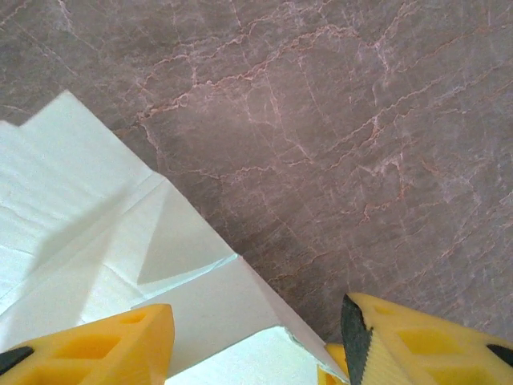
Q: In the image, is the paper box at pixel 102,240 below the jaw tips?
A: No
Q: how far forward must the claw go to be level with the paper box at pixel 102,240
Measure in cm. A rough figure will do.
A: 5 cm
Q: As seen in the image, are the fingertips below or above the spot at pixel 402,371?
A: Above
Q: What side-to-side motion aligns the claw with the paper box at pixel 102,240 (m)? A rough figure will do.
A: Left: 0.07 m
